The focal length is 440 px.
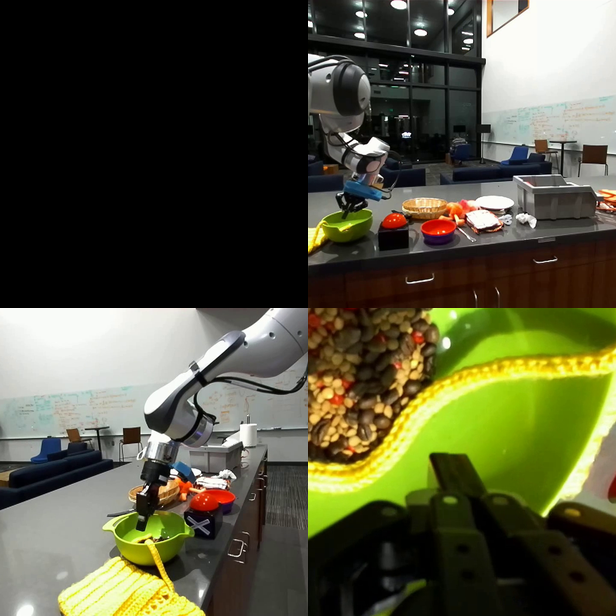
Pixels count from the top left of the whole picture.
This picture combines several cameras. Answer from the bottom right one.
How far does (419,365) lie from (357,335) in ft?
0.130

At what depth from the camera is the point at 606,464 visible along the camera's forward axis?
0.433m

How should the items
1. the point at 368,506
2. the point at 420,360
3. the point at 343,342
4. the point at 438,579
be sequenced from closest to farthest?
the point at 438,579 → the point at 368,506 → the point at 343,342 → the point at 420,360

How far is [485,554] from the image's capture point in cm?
10.0

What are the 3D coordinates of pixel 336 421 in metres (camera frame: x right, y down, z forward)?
(-0.062, -0.020, 0.211)

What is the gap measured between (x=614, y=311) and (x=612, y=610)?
0.424ft

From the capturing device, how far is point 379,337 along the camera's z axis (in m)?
0.197

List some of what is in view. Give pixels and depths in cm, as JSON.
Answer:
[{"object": "yellow knitted strap", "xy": [515, 368], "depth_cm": 19.1}]

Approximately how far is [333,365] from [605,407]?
121 millimetres

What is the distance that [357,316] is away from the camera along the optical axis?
0.189m

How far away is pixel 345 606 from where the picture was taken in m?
0.102

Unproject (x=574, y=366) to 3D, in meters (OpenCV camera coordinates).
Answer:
(0.043, -0.038, 0.182)

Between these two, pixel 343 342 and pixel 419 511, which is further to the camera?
pixel 343 342

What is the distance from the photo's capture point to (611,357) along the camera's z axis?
0.178 meters

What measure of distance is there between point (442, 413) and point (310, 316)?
0.290 ft

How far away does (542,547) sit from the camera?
0.343 feet

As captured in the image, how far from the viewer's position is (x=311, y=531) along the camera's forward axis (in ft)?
0.691

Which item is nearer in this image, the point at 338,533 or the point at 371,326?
the point at 338,533
